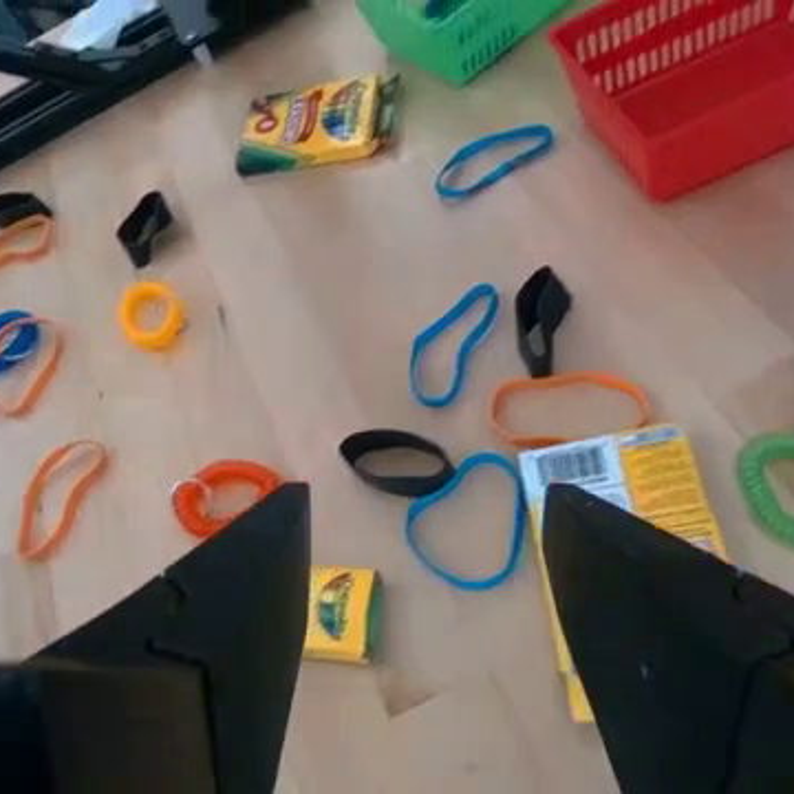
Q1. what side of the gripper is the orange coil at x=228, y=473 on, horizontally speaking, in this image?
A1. left

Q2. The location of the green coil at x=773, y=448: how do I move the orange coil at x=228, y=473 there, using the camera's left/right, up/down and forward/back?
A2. right by 24.1 centimetres / up by 1.8 centimetres / back by 7.6 centimetres

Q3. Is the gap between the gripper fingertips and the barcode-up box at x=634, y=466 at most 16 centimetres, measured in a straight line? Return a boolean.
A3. false

